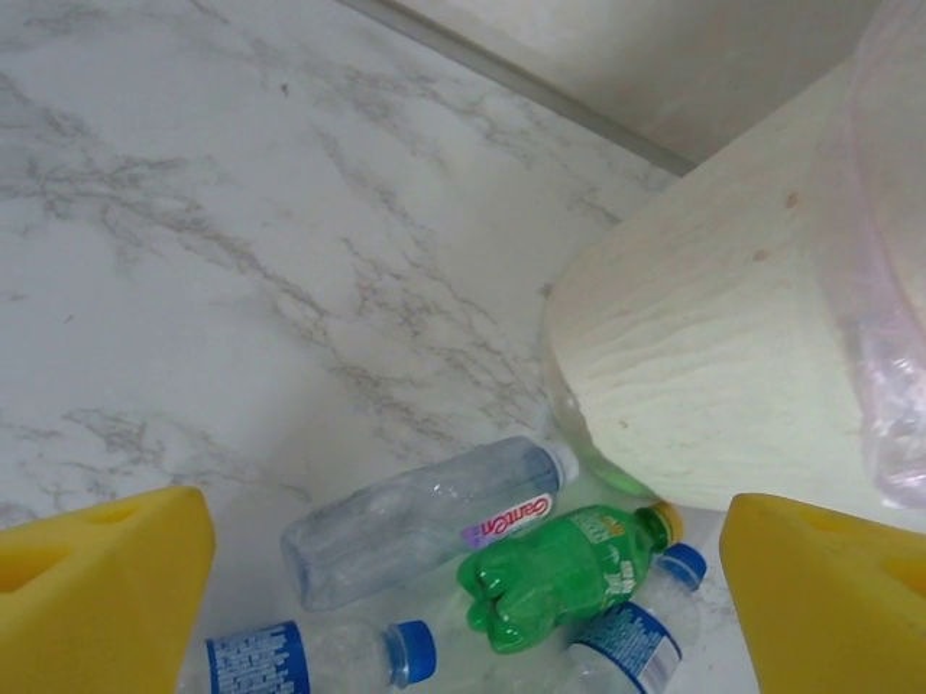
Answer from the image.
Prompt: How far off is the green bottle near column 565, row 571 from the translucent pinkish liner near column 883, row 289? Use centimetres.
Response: Roughly 21.8 cm in a straight line.

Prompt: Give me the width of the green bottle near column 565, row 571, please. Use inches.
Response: I'd say 2.3 in.

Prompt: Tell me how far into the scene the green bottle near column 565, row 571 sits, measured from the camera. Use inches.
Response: About 12.8 in.

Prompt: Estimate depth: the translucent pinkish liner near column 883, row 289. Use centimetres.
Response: The depth is 19.4 cm.

